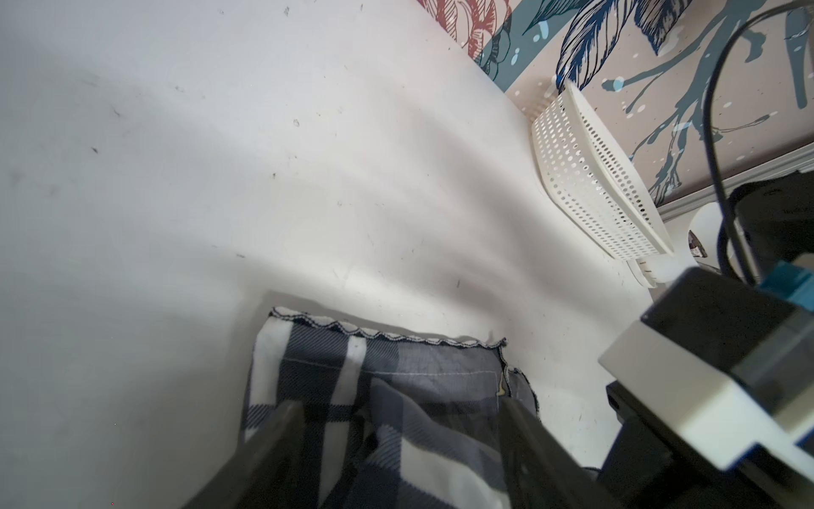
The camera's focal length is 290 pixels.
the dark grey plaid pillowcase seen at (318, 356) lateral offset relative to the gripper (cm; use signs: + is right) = -4
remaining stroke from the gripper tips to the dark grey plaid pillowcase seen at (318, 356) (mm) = 39
